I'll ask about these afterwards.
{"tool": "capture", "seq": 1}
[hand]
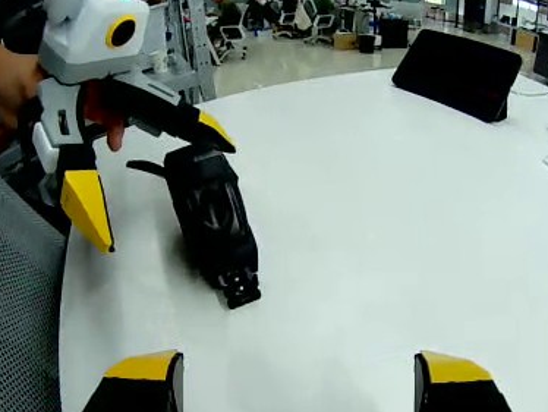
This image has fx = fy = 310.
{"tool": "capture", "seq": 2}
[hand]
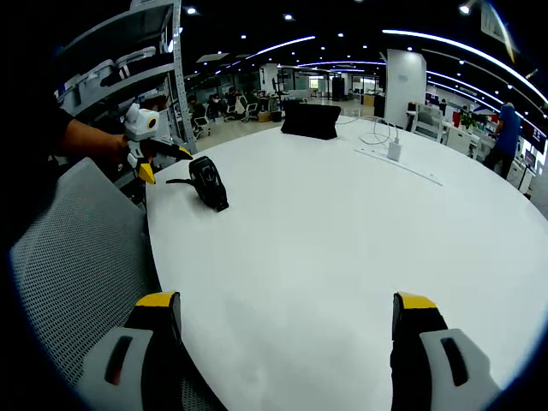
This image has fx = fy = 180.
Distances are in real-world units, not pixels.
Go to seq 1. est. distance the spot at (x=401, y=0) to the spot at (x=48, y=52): 626.6 centimetres
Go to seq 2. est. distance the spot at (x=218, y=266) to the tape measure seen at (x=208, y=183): 15.5 centimetres
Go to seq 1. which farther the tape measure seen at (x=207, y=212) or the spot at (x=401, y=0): the spot at (x=401, y=0)
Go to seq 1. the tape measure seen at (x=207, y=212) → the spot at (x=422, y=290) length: 15.6 centimetres
